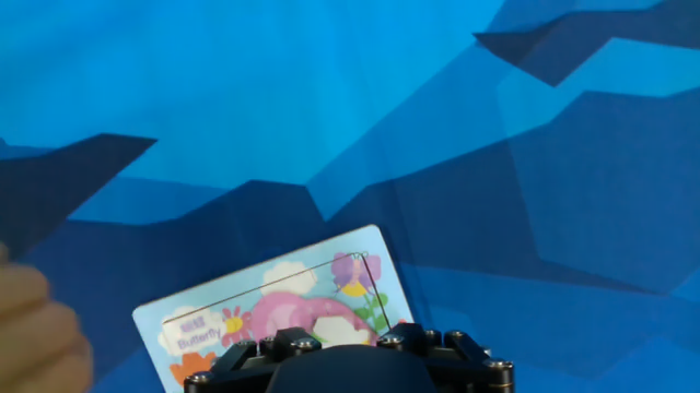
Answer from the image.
- How much distance separates the camera from the point at (595, 188), in inches? Answer in a sentence.
- The camera sees the point at (595, 188) at a depth of 10.9 inches.
- From the camera, how far is the point at (454, 158), in inches? Answer in a sentence.
- From the look of it, the point at (454, 158) is 10.8 inches from the camera.
- What is the distance between the point at (247, 137) and the point at (658, 337), measured point to point, in inches? Answer in a sentence.
- Between the point at (247, 137) and the point at (658, 337), the distance is 10.3 inches.
- distance from camera to the point at (606, 155), in inches? Answer in a sentence.
- The point at (606, 155) lies at roughly 10.8 inches from the camera.
- Determine whether the point at (247, 137) is positioned at a distance of less than 20 inches from the camera. (yes/no)
- Yes.
